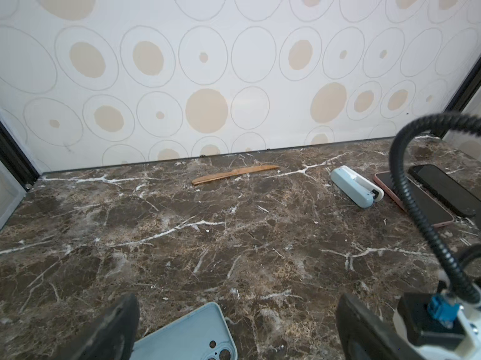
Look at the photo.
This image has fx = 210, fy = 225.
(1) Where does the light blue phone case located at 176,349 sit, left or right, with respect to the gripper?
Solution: left
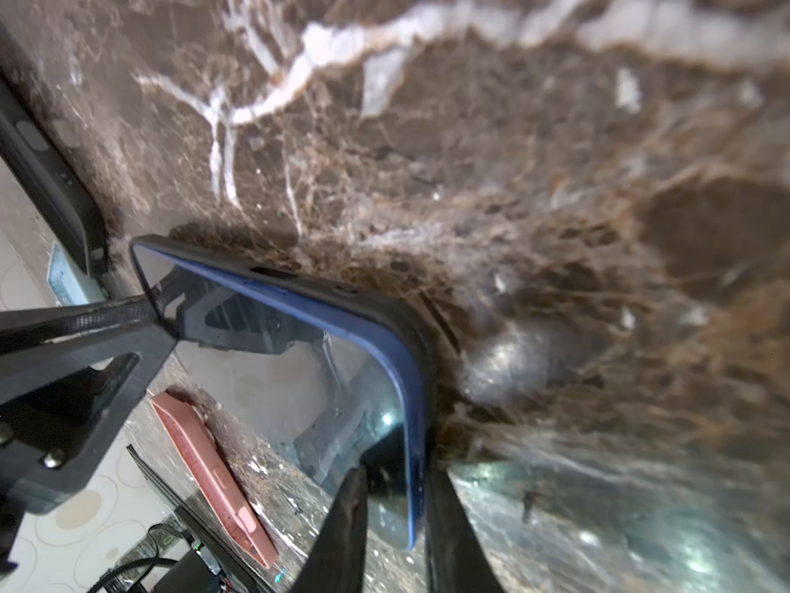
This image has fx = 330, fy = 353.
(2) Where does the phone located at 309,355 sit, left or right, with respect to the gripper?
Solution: left
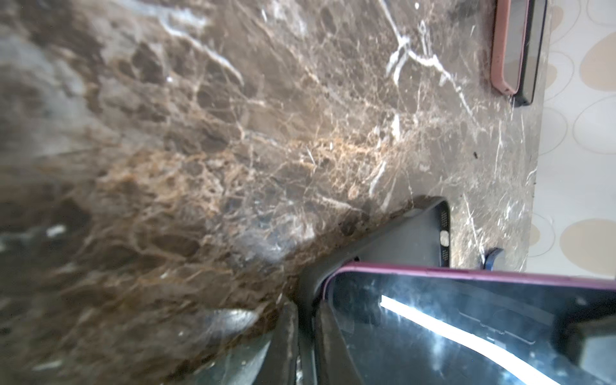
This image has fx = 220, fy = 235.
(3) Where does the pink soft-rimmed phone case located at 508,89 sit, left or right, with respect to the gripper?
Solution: right
